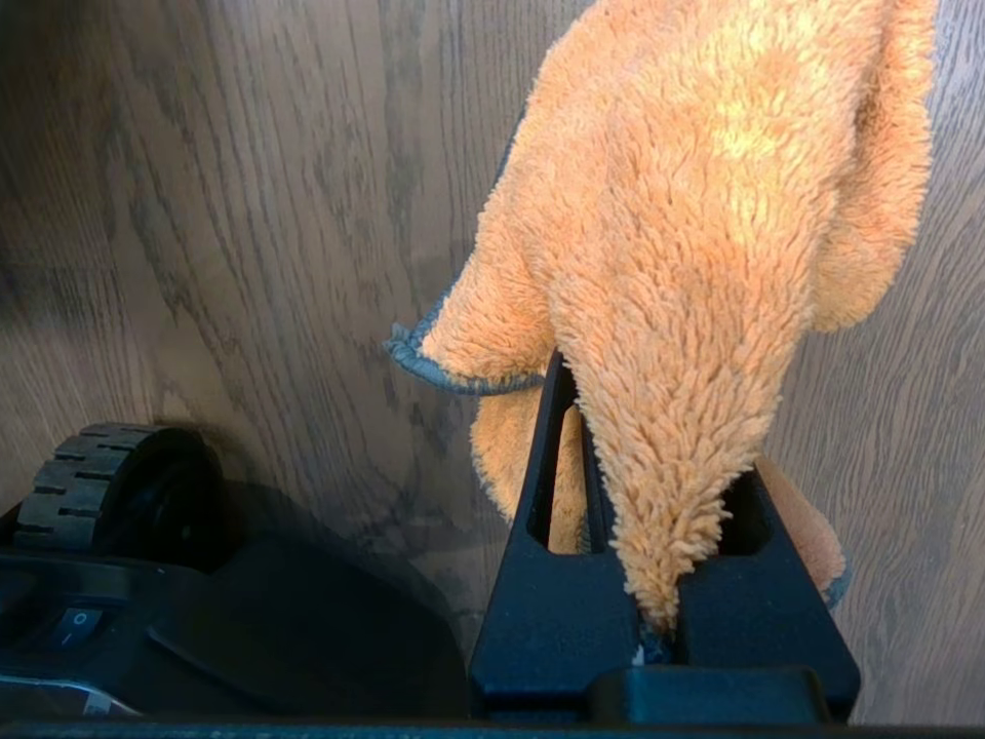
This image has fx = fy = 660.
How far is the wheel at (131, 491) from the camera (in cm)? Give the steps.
Physical span: about 12.7 cm
Edges: (33, 480), (226, 503)
Span in the image = sqrt((226 - 33)^2 + (503 - 480)^2) = 194 px
Distance from the camera = focal length * physical span / span in the image = 660 * 12.7 / 194 = 43.2 cm
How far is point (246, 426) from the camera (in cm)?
49.6
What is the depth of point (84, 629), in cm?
32.9
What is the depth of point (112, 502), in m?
0.410
